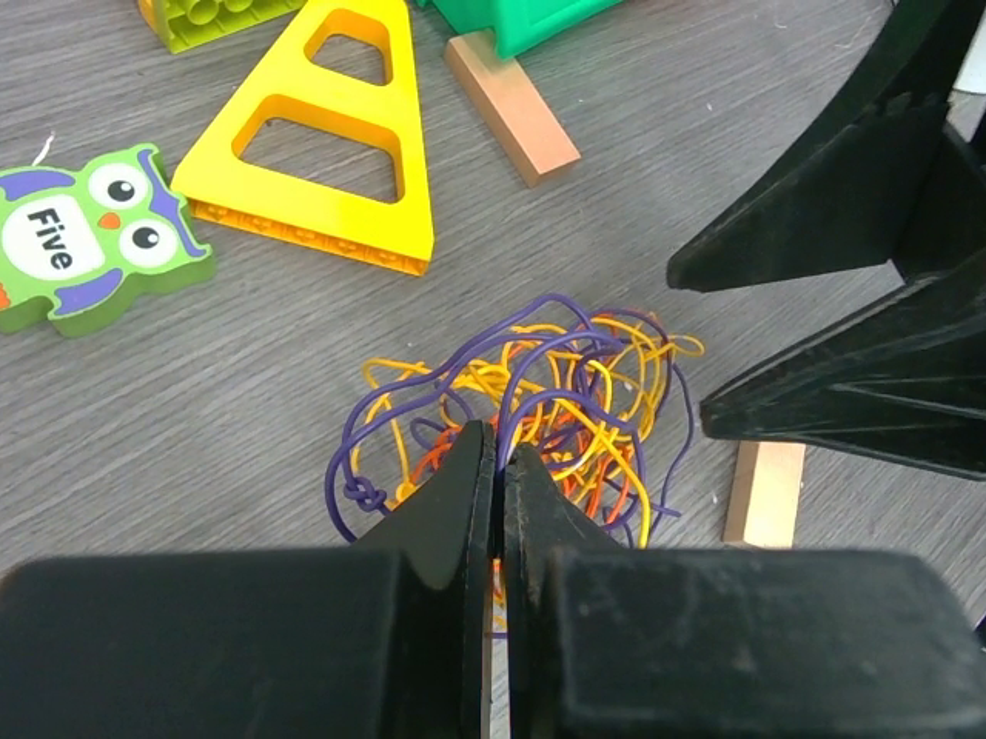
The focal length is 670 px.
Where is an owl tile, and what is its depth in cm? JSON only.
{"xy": [76, 242], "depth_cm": 21.4}
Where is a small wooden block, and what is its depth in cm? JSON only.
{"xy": [516, 114], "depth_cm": 29.7}
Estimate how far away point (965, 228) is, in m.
0.189
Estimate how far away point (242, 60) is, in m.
0.273
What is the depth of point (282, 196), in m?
0.245
